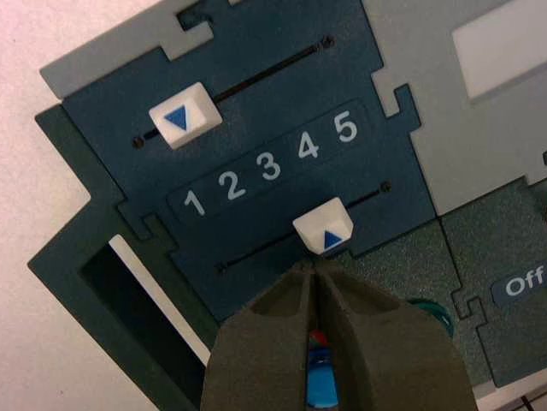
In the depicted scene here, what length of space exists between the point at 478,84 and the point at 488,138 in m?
0.021

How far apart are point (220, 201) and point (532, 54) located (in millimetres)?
123

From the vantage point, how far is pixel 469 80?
0.128 metres

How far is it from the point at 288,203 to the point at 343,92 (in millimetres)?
44

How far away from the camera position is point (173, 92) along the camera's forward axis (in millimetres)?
122

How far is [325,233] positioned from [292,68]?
57 millimetres

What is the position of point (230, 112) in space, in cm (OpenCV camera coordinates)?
(-1.4, -3.1, 12.6)

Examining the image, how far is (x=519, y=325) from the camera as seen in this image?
170 millimetres

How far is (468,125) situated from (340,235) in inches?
2.49

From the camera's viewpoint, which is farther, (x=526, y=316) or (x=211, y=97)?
(x=526, y=316)

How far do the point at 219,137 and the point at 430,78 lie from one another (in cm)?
7.6

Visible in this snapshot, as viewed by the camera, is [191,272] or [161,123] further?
[191,272]

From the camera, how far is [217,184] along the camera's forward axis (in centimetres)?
13.4

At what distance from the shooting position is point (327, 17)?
117mm

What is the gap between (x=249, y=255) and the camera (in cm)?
14.6

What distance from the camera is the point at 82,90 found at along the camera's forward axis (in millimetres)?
121

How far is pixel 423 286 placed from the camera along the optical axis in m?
0.157

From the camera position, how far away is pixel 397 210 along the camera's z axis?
14.3 cm

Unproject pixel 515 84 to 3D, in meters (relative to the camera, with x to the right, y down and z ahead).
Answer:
(0.088, -0.044, 0.130)

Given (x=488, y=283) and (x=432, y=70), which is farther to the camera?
(x=488, y=283)

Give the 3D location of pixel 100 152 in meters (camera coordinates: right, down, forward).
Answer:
(-0.059, -0.018, 0.128)
